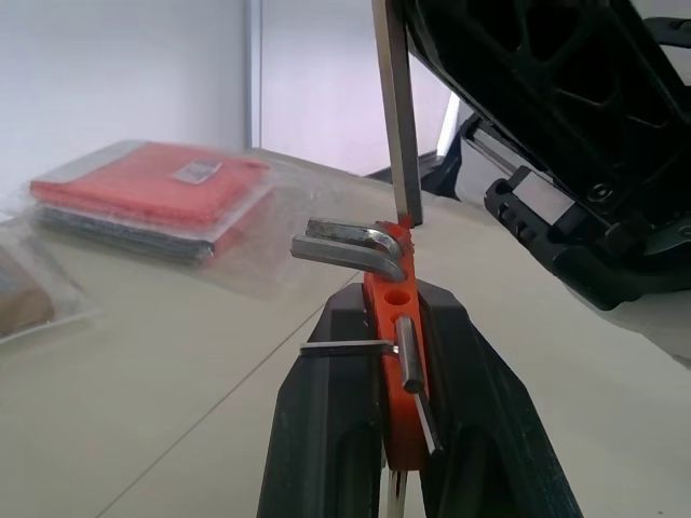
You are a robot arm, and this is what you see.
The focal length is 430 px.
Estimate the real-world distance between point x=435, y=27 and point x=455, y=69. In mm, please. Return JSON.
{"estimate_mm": 7}
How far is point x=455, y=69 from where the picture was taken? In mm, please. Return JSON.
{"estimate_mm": 68}
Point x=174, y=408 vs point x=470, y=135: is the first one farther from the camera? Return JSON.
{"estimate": true}
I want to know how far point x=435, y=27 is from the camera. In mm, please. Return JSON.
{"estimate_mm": 66}
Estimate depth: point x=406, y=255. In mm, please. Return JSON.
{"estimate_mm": 84}
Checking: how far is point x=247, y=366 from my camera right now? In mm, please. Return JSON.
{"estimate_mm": 338}
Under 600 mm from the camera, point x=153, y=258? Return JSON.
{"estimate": true}
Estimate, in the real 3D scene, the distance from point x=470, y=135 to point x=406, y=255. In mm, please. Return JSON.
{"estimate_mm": 63}
